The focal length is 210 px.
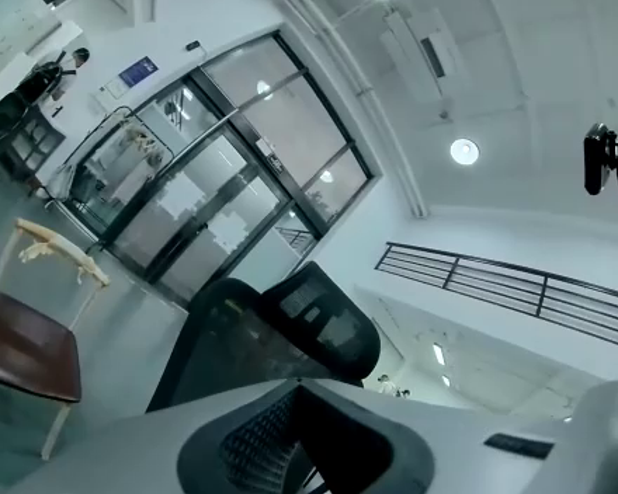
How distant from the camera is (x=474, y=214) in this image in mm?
3770

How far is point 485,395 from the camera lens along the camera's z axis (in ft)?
13.327

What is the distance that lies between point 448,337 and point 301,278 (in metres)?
4.119

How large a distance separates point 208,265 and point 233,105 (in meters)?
2.399

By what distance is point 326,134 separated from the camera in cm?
387.4

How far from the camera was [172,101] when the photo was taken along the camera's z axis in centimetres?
236.3

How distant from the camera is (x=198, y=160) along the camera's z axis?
105.29 inches

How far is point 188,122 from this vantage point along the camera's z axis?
2.531m

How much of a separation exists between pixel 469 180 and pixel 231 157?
4.890m

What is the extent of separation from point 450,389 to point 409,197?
6.127 m

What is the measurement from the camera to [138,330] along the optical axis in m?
2.192

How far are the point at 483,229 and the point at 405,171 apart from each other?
6.258 feet

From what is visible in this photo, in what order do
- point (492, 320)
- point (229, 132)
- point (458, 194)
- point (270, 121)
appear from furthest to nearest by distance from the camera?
1. point (458, 194)
2. point (270, 121)
3. point (229, 132)
4. point (492, 320)

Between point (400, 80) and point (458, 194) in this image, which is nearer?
point (400, 80)

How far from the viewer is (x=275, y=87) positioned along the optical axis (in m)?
3.181

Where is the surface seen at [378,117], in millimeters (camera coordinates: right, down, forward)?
(1265, -2391, 3546)

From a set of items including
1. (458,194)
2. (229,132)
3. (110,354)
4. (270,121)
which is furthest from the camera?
(458,194)

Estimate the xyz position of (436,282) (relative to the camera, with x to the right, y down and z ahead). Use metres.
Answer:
(2.200, 0.582, 3.343)

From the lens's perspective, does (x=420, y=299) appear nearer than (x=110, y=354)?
No

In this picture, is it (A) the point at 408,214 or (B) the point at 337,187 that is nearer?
(B) the point at 337,187

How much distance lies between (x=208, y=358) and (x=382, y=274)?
13.089ft

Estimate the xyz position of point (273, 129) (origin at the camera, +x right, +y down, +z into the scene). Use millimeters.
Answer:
(-570, -1931, 3272)

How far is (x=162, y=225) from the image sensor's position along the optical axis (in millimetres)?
2506
